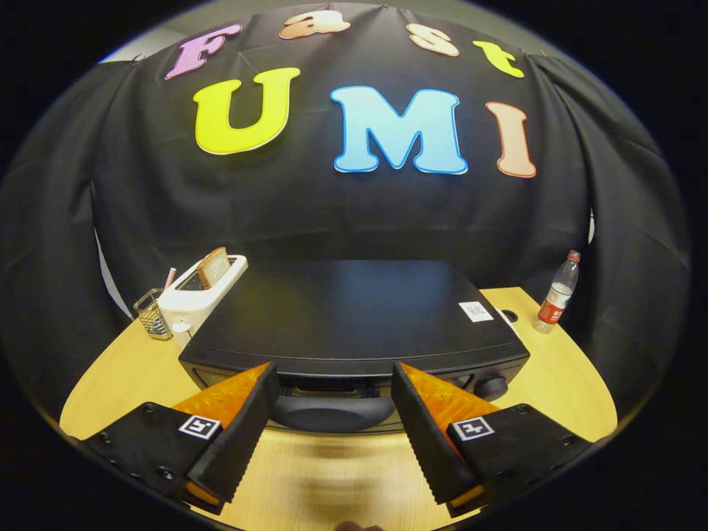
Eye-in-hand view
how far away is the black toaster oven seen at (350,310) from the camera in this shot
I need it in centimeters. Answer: Roughly 23.1 centimeters from the viewpoint.
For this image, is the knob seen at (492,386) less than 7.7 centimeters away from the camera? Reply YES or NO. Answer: NO
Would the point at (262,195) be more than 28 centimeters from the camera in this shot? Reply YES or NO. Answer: YES
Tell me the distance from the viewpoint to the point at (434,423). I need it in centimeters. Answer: Maybe 7.0 centimeters.
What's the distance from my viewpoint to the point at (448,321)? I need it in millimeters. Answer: 209 millimeters or so.
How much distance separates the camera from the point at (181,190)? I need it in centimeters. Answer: The point at (181,190) sits about 52.4 centimeters away.
